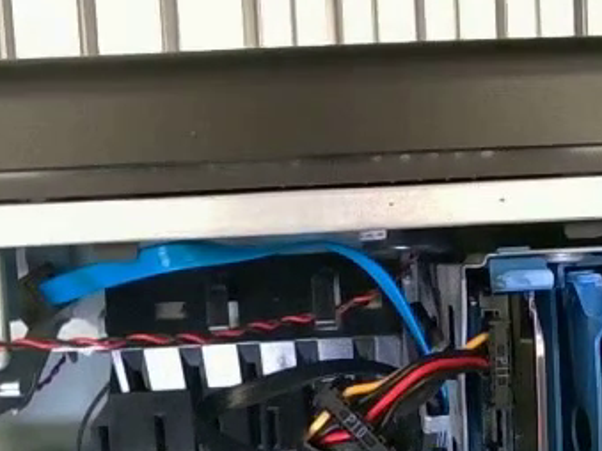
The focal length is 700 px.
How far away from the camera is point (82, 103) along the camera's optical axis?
18.6 centimetres

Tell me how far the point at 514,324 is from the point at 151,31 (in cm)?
25.1

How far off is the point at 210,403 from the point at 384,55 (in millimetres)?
141

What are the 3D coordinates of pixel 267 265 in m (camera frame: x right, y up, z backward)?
(-0.011, -0.015, -0.250)

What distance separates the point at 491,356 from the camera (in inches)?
7.32

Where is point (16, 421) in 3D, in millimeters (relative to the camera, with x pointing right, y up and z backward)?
(-139, -97, -351)

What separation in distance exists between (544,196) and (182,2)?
0.247m

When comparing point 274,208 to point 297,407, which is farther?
point 297,407

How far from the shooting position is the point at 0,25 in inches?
14.67

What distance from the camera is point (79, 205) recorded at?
0.611ft

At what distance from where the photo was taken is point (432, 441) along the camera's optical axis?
0.251 m

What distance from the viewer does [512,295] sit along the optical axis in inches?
7.60

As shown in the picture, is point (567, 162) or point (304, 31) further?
point (304, 31)

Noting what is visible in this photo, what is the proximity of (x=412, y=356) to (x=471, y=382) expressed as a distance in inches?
1.77

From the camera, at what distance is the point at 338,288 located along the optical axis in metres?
0.245

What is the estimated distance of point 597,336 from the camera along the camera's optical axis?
20.6cm

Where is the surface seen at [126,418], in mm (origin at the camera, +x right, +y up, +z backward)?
(-64, -71, -260)

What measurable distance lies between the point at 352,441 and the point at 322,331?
0.087m

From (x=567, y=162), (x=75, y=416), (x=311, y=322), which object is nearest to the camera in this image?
(x=567, y=162)

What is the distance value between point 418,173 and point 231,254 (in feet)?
0.183

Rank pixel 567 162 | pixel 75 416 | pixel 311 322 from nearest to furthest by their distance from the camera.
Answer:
pixel 567 162, pixel 311 322, pixel 75 416

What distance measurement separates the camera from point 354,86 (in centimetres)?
18.2
